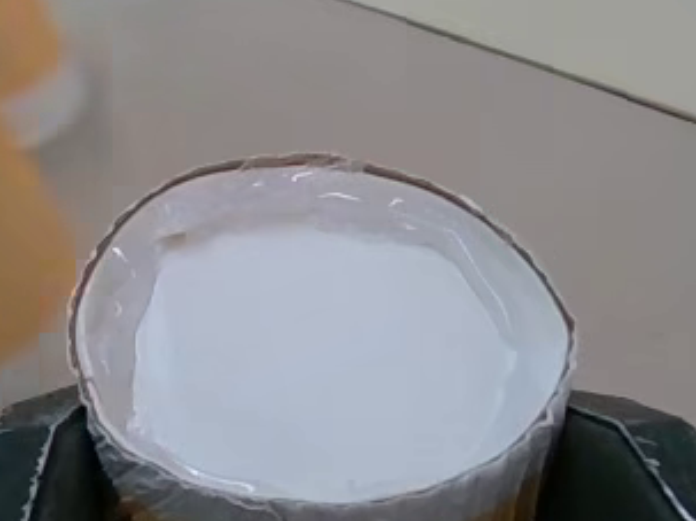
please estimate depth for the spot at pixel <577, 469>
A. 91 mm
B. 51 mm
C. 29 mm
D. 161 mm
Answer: A
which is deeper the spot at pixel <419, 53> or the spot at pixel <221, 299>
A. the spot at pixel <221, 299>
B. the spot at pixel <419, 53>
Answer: B
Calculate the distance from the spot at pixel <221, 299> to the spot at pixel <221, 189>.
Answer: 20 mm.
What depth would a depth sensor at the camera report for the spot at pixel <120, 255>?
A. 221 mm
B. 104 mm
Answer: B
